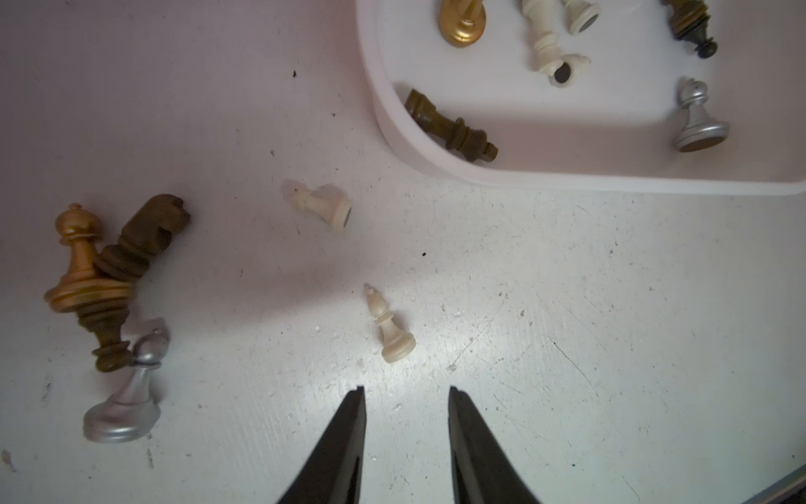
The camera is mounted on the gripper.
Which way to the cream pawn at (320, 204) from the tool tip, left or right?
left
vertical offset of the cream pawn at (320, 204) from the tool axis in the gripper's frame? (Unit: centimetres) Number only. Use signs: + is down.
-4.3
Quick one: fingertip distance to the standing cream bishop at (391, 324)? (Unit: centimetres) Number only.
6.2
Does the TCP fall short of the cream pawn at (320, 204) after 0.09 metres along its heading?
No
